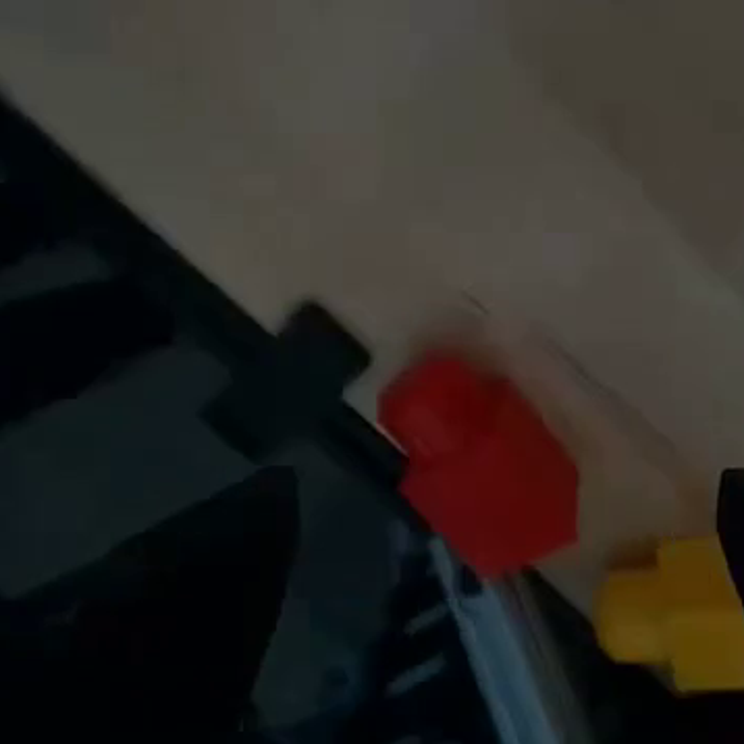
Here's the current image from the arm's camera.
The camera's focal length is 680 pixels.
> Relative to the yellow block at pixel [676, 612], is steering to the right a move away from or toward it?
toward
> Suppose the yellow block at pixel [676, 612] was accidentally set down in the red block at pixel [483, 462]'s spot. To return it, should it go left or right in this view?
right
